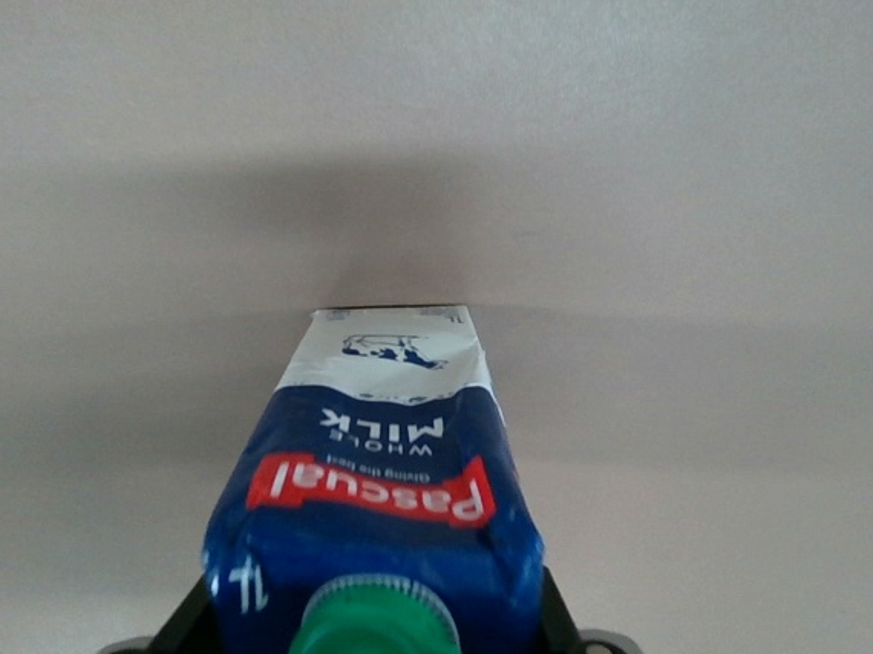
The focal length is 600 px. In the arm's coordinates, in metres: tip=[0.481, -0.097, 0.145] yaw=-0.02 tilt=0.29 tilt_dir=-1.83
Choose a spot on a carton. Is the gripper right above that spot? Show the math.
Carton: pixel (376, 535)
Going straight down, the gripper lands at: (413, 374)
Gap right in the image ~ 0.005 m, after correcting for the viewing angle (in raw pixels, the point is left of the landing spot)
Gap up in the image ~ 0.046 m, after correcting for the viewing angle (in raw pixels, the point is below the landing spot)
Image right, in the arm's axes = (cos(yaw), sin(yaw)) = (cos(-0.02), sin(-0.02)) = (1.000, -0.020)
Image up, in the arm's axes = (-sin(yaw), cos(yaw)) = (0.020, 1.000)
Move = gap right * image right + gap up * image up = 0.005 * (1.000, -0.020) + 0.046 * (0.020, 1.000) = (0.006, 0.046) m
Target = tip + move = (0.481, -0.097) + (0.006, 0.046) = (0.487, -0.051) m
Distance to move = sqrt(0.006**2 + 0.046**2) = 0.046 m
Lined up (within 0.02 m)? 0.046 >= 0.02, so no
